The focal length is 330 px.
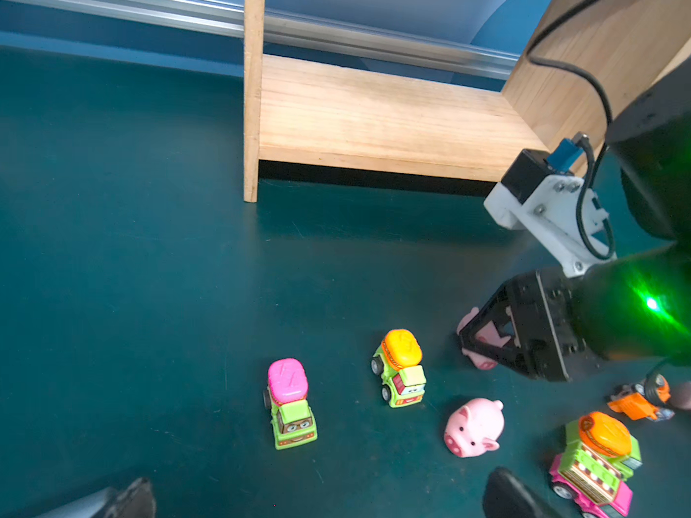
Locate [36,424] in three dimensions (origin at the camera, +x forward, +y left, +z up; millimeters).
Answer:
(181, 197, -97)

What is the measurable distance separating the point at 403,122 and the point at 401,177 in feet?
0.223

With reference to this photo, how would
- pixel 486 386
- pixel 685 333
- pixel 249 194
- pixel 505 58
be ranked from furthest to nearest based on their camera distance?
pixel 505 58
pixel 249 194
pixel 486 386
pixel 685 333

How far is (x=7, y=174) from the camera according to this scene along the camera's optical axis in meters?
0.301

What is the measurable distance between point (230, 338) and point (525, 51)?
54.0 centimetres

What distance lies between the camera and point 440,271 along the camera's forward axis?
0.368 metres

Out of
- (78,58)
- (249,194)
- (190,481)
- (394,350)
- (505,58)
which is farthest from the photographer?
(505,58)

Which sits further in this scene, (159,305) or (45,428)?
(159,305)

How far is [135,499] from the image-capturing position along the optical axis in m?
0.073

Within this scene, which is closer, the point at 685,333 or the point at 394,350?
the point at 685,333

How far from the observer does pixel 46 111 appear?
37.3 centimetres

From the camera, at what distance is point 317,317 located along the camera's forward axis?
288 mm

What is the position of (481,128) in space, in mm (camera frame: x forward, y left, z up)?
(465, -172, 153)

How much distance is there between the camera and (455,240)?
409 millimetres

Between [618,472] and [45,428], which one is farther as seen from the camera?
[618,472]

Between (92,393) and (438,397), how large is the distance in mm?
259

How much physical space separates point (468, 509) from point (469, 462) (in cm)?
3.0

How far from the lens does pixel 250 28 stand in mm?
261

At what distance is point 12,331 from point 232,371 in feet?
0.524

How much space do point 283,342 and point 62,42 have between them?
1.717ft

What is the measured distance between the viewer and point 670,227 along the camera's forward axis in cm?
14.7

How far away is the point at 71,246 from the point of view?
269 millimetres

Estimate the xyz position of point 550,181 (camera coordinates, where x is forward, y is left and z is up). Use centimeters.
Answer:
(23.7, -13.3, 4.5)
